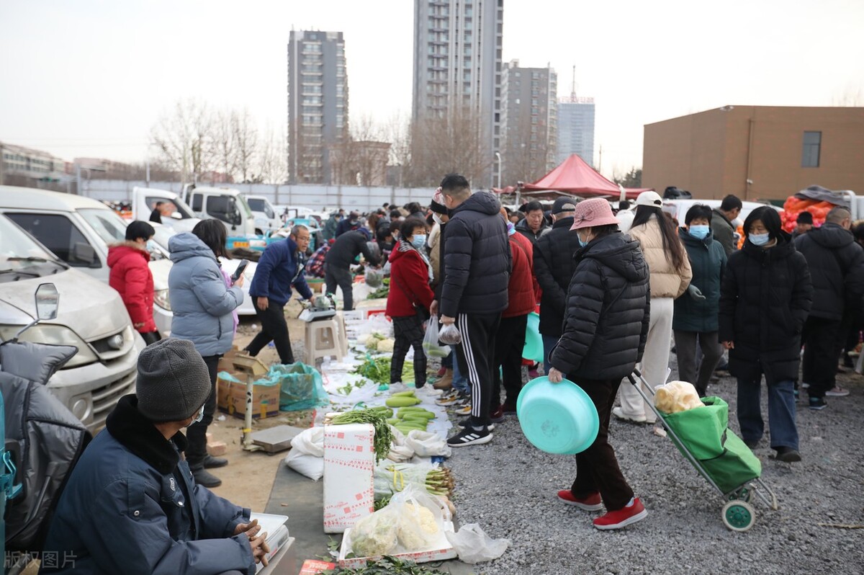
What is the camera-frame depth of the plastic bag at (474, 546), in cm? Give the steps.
Opposite edges: (449, 542), (509, 542)
Real size across the line of sight ~ 36.5 cm
Apparent size = 509 - 449 = 60 px
Focal length ~ 650 px
Distance = focal length * real size / apparent size = 650 * 36.5 / 60 = 395.4 cm
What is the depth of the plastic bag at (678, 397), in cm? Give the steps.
Opposite edges: (653, 403), (697, 392)
Real size across the line of sight ~ 29.9 cm
Apparent size = sqrt((697 - 653)**2 + (403 - 392)**2) = 45 px
Distance = focal length * real size / apparent size = 650 * 29.9 / 45 = 431.9 cm
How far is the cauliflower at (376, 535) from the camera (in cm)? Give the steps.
Opposite edges: (380, 509), (380, 556)
Real size across the line of sight ~ 27.9 cm
Apparent size = 556 - 509 = 47 px
Distance = focal length * real size / apparent size = 650 * 27.9 / 47 = 385.9 cm
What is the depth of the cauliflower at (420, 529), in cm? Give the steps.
Opposite edges: (416, 502), (416, 550)
Real size across the line of sight ~ 28.9 cm
Apparent size = 550 - 502 = 48 px
Distance = focal length * real size / apparent size = 650 * 28.9 / 48 = 391.4 cm
